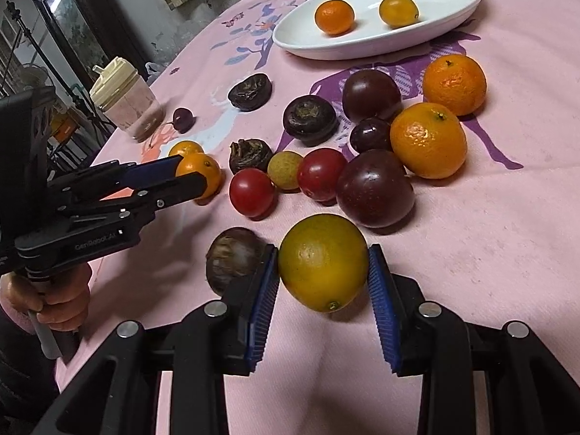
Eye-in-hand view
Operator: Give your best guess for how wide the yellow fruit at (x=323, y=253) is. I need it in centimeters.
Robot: 3.6
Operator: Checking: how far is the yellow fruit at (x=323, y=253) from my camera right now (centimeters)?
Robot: 10.8
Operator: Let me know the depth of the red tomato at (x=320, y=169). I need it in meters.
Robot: 0.168
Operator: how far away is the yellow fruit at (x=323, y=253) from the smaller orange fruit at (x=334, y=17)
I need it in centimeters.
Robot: 28.1
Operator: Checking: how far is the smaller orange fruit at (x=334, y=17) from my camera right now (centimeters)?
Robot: 30.0
